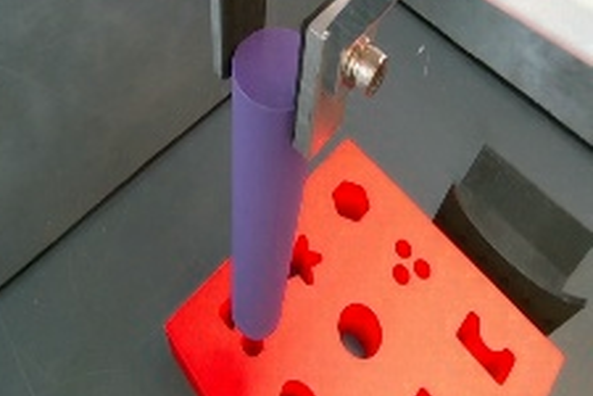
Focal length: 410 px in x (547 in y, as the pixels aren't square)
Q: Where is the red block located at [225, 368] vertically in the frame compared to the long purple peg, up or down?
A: down
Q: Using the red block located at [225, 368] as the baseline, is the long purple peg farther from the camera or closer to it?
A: closer
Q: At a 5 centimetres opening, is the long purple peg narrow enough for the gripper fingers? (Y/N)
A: Y
